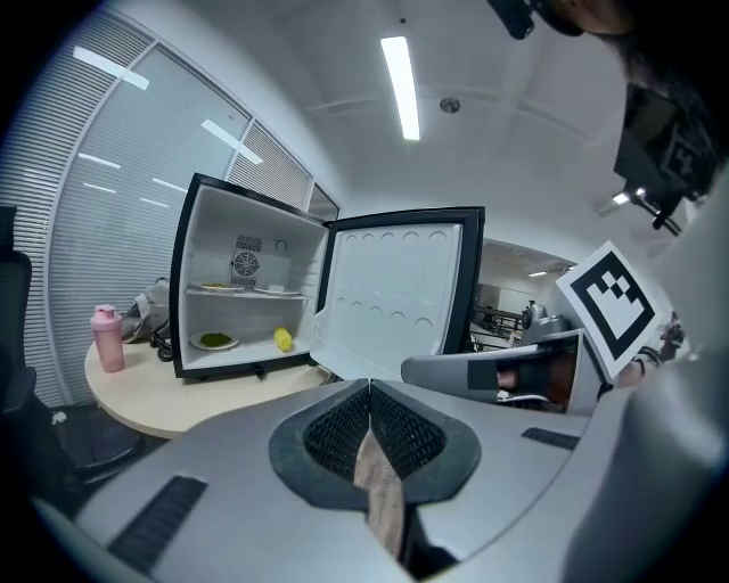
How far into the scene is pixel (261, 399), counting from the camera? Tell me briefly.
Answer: I'd say 33.2cm.
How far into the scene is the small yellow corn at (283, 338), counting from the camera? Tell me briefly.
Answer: I'd say 47.6cm.
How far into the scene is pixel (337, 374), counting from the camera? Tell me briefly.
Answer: I'd say 38.7cm.
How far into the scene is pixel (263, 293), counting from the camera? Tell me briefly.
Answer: I'd say 46.1cm.
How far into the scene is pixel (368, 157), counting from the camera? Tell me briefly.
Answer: I'd say 278.0cm.
